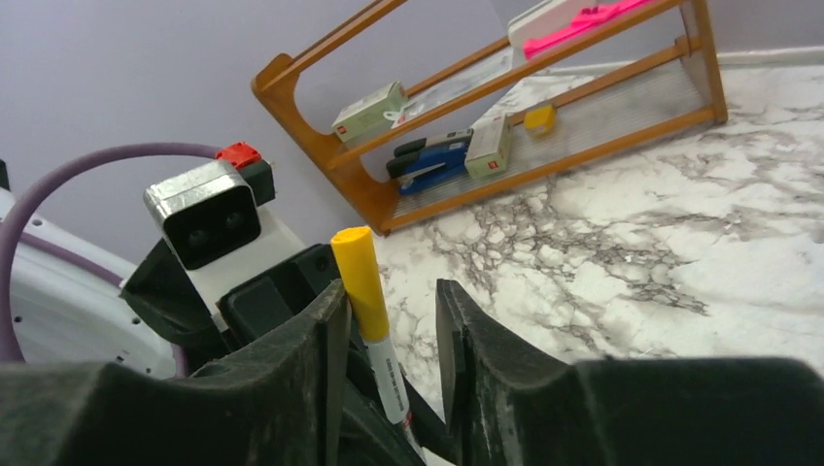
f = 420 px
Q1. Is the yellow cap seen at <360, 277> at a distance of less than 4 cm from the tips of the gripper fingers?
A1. Yes

